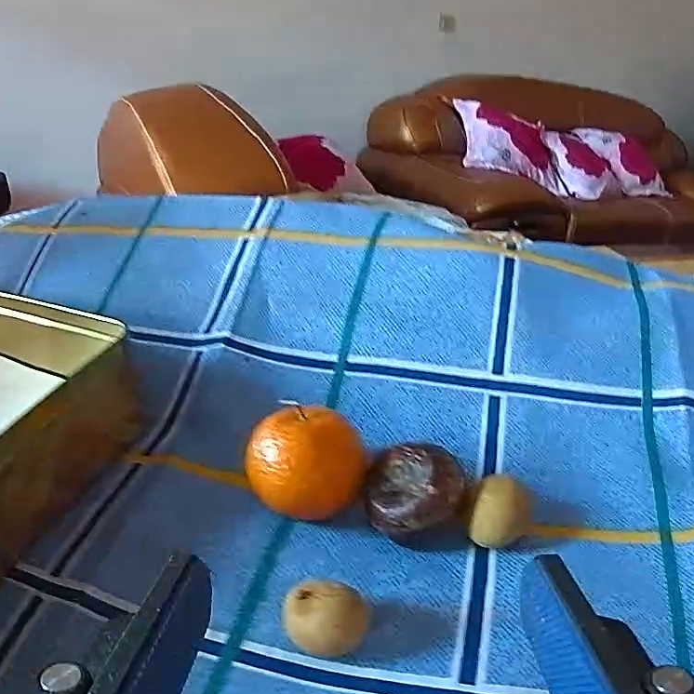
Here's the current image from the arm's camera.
- Which is narrower when measured in real life, the dark brown wrinkled fruit @ 414,481 or the small brown-yellow fruit @ 326,620?
= small brown-yellow fruit
- What vertical direction in the picture is the dark brown wrinkled fruit @ 414,481 from the small brown-yellow fruit @ 326,620, up or down?
= up
